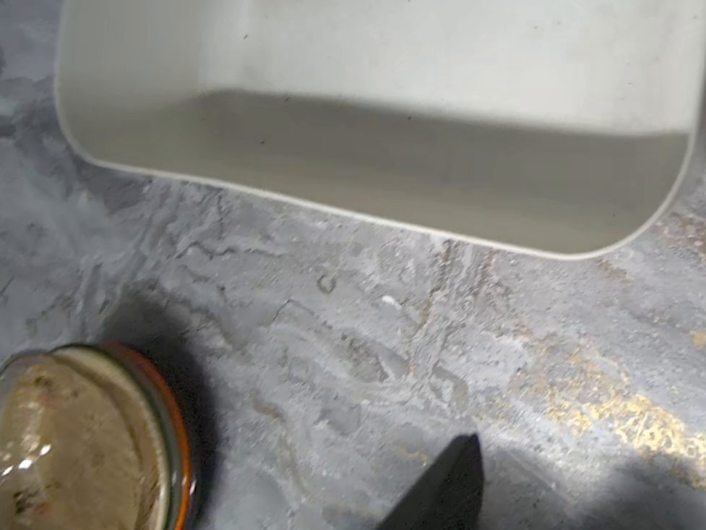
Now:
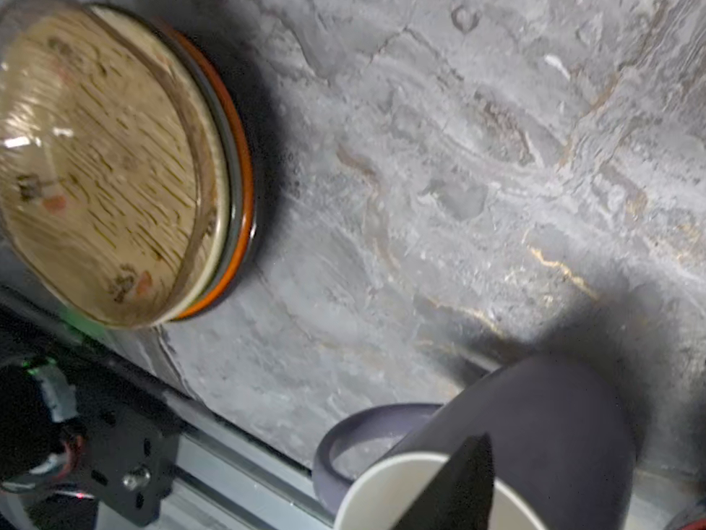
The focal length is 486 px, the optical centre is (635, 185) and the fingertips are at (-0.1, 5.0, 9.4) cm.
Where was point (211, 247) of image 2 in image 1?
[158, 512]
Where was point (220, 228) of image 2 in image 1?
[164, 494]
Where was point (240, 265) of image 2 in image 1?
[186, 520]
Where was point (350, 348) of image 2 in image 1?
out of view
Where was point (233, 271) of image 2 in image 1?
[180, 527]
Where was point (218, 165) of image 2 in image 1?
[157, 445]
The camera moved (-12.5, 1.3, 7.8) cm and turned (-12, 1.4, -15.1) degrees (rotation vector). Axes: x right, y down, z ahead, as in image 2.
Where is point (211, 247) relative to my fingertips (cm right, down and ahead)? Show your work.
Same point in image 1: (158, 512)
Lens distortion: small
Corrected for the turn = (158, 512) rotated by (12, -1.4, 15.1) degrees = (123, 265)
Disparity in x = 123 - 211 = -88 px
Pixels from centre = 123 - 635 = -512 px
Depth = (focal length * move right - pixels from centre * move ahead) / disparity = (486 * (-12.5) - (-512) * 7.8) / (-88) = (-6075 - (-3993.6)) / (-88) = -2081.4 / (-88) = 23.7 cm
Right of the camera ≈ -20.7 cm
Down from the camera ≈ 2.8 cm
Offset = (right, down, depth) - fingertips = (-20.7, 2.8, 23.7) - (-0.1, 5.0, 9.4) = (-20.6, -2.2, 14.3) cm
Between the fingers? no
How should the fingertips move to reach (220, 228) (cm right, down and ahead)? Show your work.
Same point in image 1: (164, 494)
Lens distortion: small
Corrected for the turn = (164, 494) rotated by (12, -1.4, 15.1) degrees = (130, 251)
Disparity in x = 130 - 220 = -90 px
Pixels from centre = 130 - 635 = -505 px
Depth = (focal length * move right - pixels from centre * move ahead) / disparity = (486 * (-12.5) - (-505) * 7.8) / (-90) = (-6075 - (-3939)) / (-90) = -2136 / (-90) = 23.7 cm
Right of the camera = (x - centre x) * depth / focal length = (220 - 635) * 23.7 / 486 = -20.2 cm
Down from the camera = (y - centre y) * depth / focal length = (228 - 185) * 23.7 / 486 = 2.1 cm
Offset = (right, down, depth) - fingertips = (-20.2, 2.1, 23.7) - (-0.1, 5.0, 9.4) = (-20.1, -2.9, 14.3) cm
Between the fingers? no
